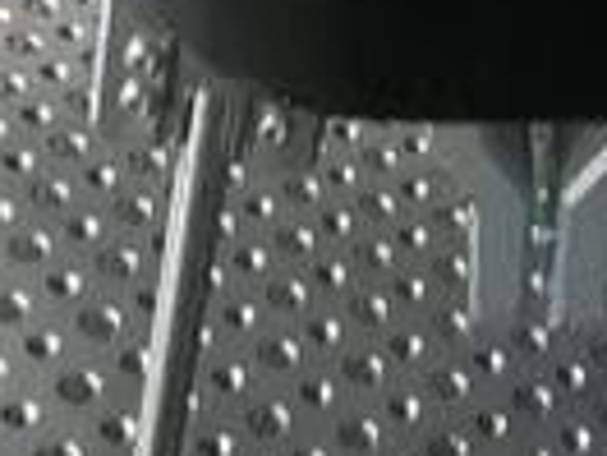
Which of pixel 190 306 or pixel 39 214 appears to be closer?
pixel 190 306

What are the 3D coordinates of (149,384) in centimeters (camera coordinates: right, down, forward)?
(-2.6, 2.6, 23.7)

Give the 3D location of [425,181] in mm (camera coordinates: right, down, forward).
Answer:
(33, -12, 376)

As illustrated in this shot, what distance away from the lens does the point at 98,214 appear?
344 mm

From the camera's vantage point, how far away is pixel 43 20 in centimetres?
40.1

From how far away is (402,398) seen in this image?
313 millimetres

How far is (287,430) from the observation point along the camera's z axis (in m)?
0.301

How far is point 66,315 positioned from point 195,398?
1.42 inches

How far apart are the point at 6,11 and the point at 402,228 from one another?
0.131m

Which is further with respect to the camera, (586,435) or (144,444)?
(586,435)

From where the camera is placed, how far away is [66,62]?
0.388 metres

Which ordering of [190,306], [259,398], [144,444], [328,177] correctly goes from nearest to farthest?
[190,306] < [144,444] < [259,398] < [328,177]

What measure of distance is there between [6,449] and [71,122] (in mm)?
110

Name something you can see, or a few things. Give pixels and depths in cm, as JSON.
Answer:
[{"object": "thin upright post", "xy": [177, 306], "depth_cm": 22.3}]

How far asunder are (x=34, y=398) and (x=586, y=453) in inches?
4.76

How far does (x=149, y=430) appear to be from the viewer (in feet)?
0.799

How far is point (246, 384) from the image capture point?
0.309 meters

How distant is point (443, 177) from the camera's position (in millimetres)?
379
